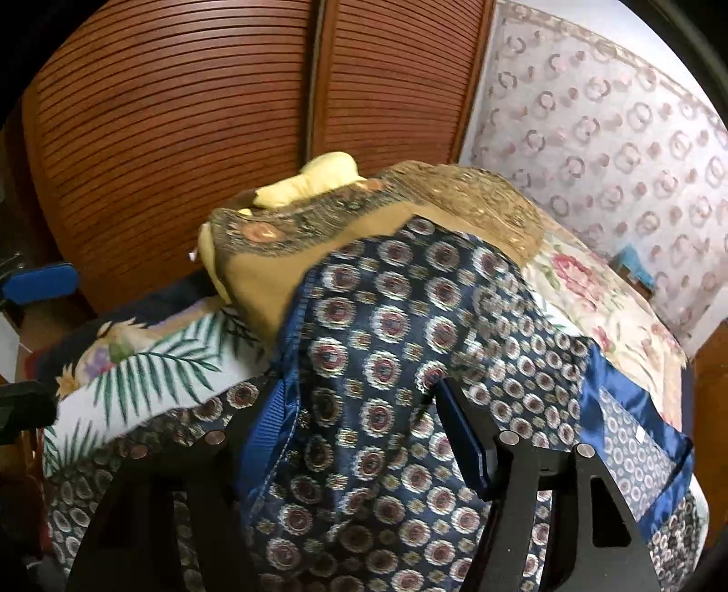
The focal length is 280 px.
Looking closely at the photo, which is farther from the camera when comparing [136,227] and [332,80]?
[332,80]

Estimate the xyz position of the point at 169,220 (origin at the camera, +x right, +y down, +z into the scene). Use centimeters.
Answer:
(-40.3, -19.6, 48.8)

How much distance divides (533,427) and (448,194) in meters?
0.25

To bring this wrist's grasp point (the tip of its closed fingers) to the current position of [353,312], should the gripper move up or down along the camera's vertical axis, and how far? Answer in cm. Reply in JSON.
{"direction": "up", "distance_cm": 3.7}

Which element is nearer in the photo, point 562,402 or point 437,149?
point 562,402

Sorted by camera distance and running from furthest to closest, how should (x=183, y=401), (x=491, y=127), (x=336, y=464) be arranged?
(x=491, y=127), (x=183, y=401), (x=336, y=464)

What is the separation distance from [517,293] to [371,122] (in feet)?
2.39

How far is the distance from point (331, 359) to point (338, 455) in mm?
45

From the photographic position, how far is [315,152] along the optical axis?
625mm

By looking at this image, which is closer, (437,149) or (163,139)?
(163,139)

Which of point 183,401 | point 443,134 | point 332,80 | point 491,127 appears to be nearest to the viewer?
point 183,401

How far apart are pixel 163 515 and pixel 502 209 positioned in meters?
0.37

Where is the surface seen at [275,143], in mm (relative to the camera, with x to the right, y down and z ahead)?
(-189, -382, 547)

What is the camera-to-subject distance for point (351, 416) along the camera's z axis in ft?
0.42

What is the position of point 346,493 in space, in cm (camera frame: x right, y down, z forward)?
(-0.6, 8.5, 11.6)

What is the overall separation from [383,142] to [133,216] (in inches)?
28.87

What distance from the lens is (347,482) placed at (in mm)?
117

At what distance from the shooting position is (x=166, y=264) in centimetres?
54.8

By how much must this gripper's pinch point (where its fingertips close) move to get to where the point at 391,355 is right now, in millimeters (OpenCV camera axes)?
(15, -15, 18)

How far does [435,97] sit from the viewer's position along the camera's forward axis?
2.526ft

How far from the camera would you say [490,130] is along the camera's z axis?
1.62 meters

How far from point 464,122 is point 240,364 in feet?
4.04

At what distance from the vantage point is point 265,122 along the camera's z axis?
1.616 feet

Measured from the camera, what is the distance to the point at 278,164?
1.942ft

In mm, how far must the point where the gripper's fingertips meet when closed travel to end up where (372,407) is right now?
11

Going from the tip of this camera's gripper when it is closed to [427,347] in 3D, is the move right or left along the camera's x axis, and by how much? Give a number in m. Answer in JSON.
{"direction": "right", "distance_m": 0.036}

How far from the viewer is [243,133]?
0.48m
